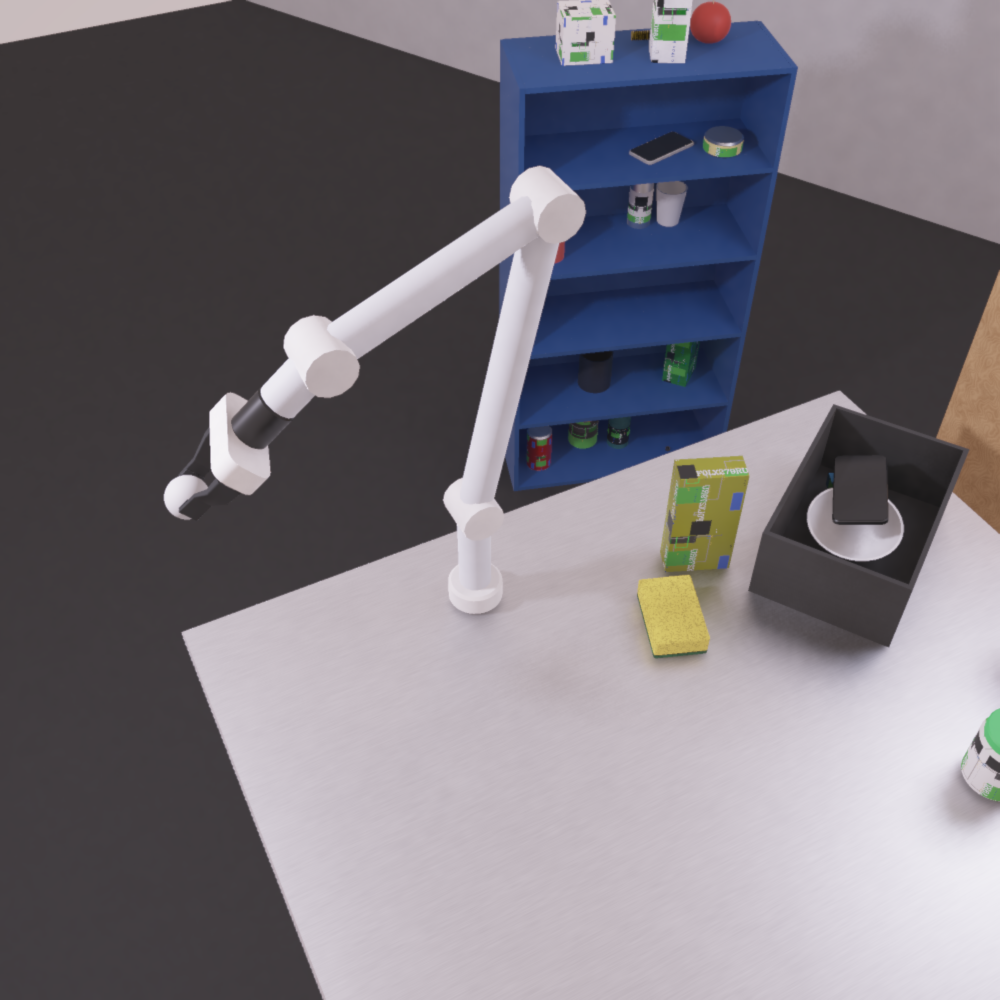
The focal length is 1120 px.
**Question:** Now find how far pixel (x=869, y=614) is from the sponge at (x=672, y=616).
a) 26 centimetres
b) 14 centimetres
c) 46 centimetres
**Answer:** a)

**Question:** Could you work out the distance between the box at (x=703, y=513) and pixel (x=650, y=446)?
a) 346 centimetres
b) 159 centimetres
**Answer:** b)

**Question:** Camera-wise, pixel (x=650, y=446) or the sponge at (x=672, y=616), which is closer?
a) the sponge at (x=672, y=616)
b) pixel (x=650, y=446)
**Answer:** a)

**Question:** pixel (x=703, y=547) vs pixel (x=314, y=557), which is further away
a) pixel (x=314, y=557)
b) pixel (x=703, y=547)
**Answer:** a)

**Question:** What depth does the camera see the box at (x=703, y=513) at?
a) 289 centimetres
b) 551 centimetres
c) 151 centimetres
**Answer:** c)

